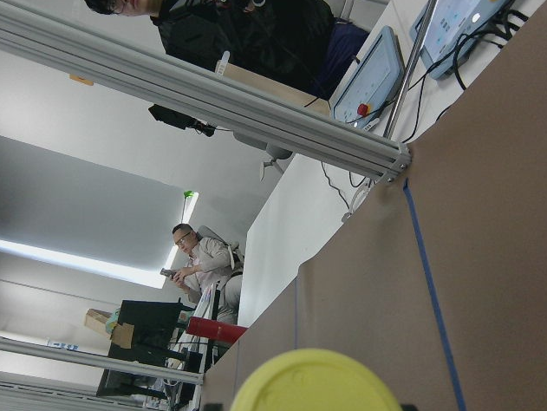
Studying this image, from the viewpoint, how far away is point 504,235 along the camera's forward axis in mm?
417

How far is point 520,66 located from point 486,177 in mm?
134

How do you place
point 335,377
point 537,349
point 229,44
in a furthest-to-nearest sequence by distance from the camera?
point 229,44 → point 537,349 → point 335,377

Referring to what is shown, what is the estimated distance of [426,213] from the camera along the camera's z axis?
1.789 feet

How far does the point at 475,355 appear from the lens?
0.410m

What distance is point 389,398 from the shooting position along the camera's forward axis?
13.8 centimetres

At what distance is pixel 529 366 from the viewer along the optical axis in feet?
1.160

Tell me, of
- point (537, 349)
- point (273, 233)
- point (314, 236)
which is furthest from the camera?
point (273, 233)

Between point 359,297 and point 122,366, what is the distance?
1.076 meters

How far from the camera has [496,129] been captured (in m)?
0.468

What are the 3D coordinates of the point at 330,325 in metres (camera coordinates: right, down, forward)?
(0.101, 0.213, 0.711)

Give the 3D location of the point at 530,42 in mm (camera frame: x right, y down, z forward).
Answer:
(294, -187, 455)

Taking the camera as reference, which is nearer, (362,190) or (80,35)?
(80,35)

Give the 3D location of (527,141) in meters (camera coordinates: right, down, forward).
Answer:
(0.269, -0.067, 0.422)

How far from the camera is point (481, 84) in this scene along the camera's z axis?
1.685ft

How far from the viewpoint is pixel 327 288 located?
76.1cm

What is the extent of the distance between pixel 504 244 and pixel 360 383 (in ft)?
1.129

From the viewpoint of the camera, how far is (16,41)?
1.572 ft

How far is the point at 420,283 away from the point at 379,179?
185mm

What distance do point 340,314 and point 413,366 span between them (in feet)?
0.679

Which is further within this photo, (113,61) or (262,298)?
(262,298)

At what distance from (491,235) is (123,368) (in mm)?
1329

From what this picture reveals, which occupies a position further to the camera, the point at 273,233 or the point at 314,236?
the point at 273,233
